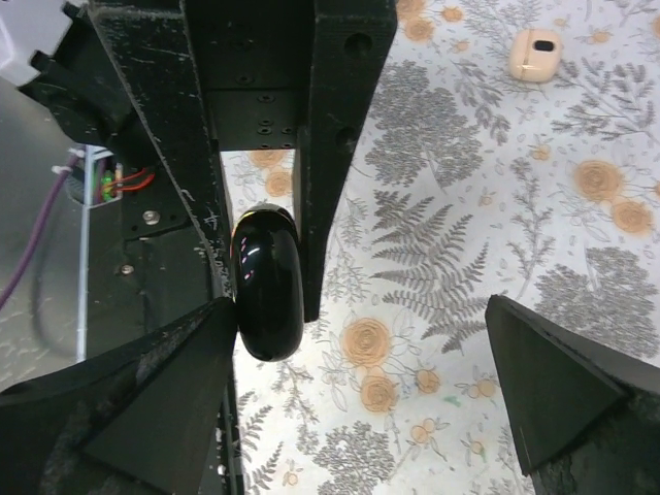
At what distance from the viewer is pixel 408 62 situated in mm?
451

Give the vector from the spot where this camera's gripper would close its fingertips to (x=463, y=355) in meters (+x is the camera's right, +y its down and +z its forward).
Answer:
(0.093, 0.064, 0.189)

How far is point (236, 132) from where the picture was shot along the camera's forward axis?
186 millimetres

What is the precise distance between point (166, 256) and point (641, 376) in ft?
1.36

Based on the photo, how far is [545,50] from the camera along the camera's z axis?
39.5cm

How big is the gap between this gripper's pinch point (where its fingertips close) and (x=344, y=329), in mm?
225

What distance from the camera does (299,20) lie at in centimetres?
12.9

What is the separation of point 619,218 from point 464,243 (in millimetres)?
126

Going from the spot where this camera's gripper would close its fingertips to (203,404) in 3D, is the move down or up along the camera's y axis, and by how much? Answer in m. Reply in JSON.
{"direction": "down", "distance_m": 0.022}

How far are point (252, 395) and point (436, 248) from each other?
0.20 metres

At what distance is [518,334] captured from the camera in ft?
0.39

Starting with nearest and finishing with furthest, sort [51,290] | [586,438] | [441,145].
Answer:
[586,438] < [441,145] < [51,290]

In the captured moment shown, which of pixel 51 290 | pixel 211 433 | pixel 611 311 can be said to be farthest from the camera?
pixel 51 290

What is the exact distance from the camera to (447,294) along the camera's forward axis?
1.175 feet

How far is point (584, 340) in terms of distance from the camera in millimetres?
98

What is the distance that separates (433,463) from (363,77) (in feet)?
0.94

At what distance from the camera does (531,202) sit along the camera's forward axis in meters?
0.37

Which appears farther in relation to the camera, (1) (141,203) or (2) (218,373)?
(1) (141,203)

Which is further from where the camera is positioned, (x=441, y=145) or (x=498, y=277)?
(x=441, y=145)

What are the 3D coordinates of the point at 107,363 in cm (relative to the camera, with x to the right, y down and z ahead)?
(-4.5, 2.3, 9.3)

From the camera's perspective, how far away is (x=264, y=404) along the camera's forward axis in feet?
1.19

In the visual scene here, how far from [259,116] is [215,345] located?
0.09 m

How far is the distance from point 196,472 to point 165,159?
0.09m

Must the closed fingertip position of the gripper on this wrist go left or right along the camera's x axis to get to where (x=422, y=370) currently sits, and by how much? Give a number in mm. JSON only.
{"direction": "right", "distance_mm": 61}

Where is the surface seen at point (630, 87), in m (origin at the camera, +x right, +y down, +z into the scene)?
(0.273, -0.146, 0.383)

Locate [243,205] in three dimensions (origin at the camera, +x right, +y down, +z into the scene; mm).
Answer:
(-81, -40, 436)

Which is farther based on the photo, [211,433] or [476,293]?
[476,293]
